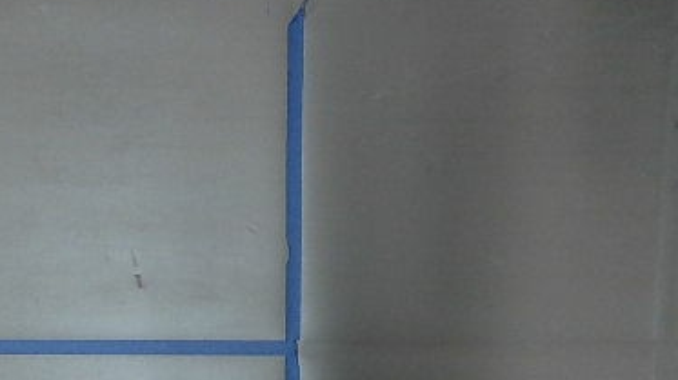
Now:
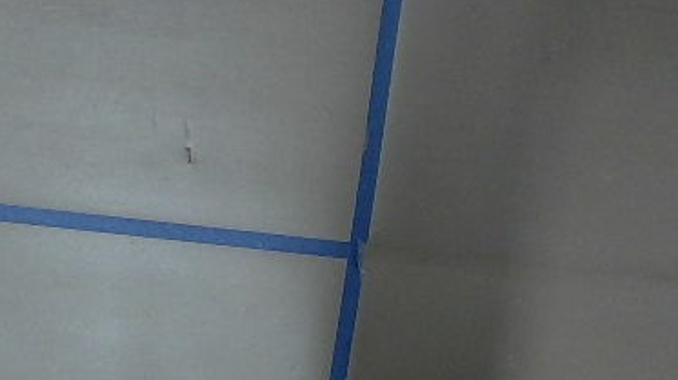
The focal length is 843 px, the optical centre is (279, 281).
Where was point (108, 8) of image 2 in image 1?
[60, 167]
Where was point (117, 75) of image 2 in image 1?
[72, 221]
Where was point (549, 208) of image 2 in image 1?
[453, 293]
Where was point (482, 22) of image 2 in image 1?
[371, 146]
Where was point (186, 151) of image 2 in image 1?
[136, 278]
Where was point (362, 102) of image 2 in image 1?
[280, 221]
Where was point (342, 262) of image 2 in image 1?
[281, 359]
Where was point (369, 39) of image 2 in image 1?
[280, 169]
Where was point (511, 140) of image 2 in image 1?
[411, 240]
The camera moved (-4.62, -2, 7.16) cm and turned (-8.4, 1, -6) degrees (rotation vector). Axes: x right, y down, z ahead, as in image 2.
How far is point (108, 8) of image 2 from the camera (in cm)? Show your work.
In image 1: (60, 167)
Lens distortion: small
Without the rotation = (60, 167) rotated by (8.4, -1, 6) degrees = (57, 13)
Disparity in x = 57 − 108 = -51 px
Pixels from centre = 57 − 279 = -222 px
Depth = (focal length × move right − pixels from centre × move ahead) / disparity = (843 × (-4.62) − (-222) × 7.16) / (-51) = (-3894.66 − (-1589.52)) / (-51) = -2305.14 / (-51) = 45.2 cm
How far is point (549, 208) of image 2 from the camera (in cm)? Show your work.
In image 1: (453, 293)
Lens distortion: small
Without the rotation = (453, 293) rotated by (8.4, -1, 6) degrees = (443, 187)
Disparity in x = 443 − 549 = -106 px
Pixels from centre = 443 − 279 = 164 px
Depth = (focal length × move right − pixels from centre × move ahead) / disparity = (843 × (-4.62) − 164 × 7.16) / (-106) = (-3894.66 − 1174.24) / (-106) = -5068.9 / (-106) = 47.8 cm
